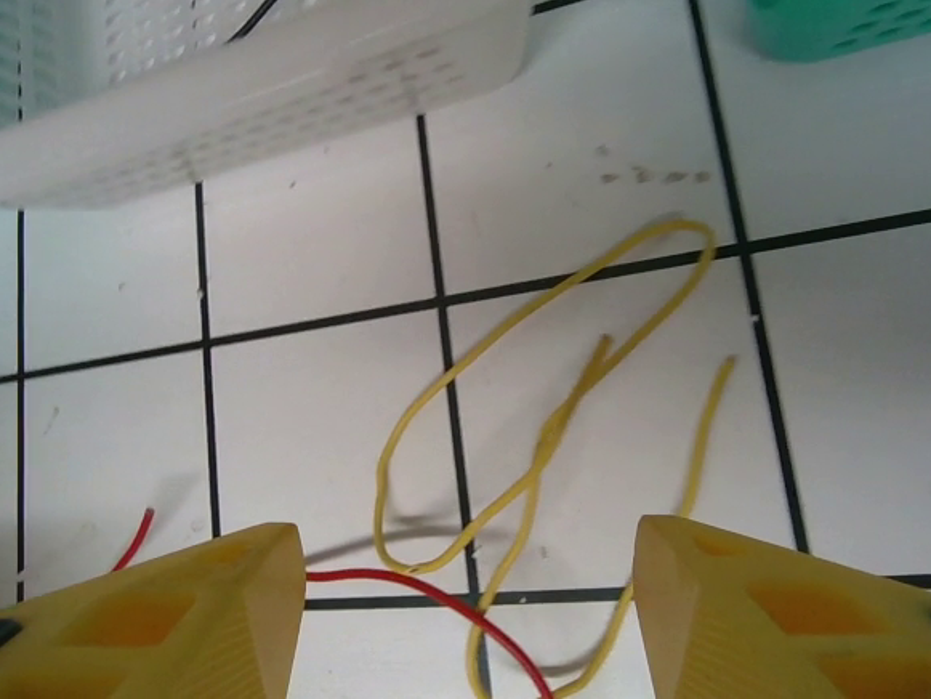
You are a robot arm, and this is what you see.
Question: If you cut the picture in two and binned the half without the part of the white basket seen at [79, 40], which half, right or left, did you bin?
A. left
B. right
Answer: B

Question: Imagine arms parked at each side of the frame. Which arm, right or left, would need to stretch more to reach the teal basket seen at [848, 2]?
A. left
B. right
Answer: A

